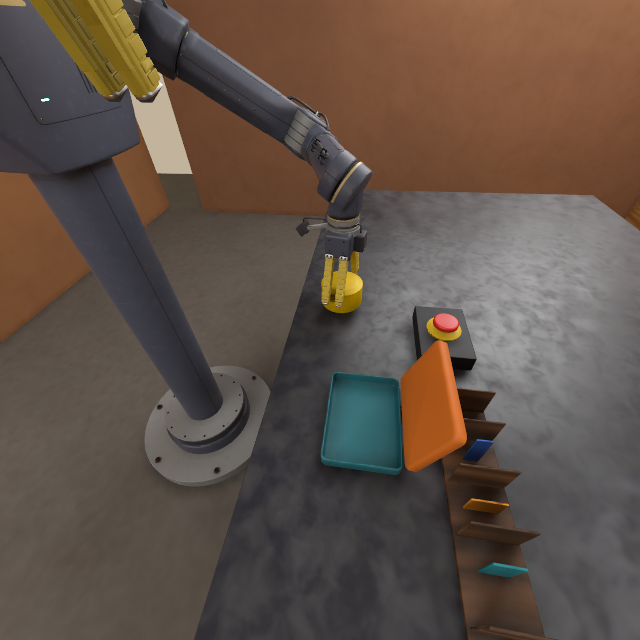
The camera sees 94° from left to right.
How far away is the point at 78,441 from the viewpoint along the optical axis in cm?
127.2

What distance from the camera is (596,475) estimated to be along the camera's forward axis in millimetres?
429

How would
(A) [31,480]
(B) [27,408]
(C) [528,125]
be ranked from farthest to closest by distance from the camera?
(C) [528,125]
(B) [27,408]
(A) [31,480]

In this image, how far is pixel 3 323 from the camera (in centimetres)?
171.4

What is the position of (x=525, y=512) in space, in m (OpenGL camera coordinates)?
(0.275, -0.258, -0.399)

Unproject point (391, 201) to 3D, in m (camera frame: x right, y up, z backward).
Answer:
(0.277, 0.460, -1.155)

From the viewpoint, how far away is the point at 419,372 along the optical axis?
1.539 ft

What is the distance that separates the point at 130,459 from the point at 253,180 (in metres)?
2.335

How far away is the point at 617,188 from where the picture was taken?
2.295 meters

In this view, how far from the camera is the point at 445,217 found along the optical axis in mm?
1041

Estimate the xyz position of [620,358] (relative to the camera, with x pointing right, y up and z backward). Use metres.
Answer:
(0.583, -0.075, -0.578)

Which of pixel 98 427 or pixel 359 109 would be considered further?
pixel 359 109

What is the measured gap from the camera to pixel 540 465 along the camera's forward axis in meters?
0.441

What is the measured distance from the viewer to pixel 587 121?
2.050m

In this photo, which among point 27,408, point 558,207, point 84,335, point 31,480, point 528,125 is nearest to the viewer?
point 558,207

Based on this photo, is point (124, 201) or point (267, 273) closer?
point (124, 201)

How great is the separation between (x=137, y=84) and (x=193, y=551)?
124.8cm

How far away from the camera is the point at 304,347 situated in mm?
623

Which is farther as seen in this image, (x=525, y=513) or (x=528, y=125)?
(x=528, y=125)

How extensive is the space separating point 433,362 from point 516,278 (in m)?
0.509

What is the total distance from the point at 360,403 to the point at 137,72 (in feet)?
1.599

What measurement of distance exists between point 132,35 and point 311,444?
19.10 inches

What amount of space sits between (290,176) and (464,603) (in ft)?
9.134
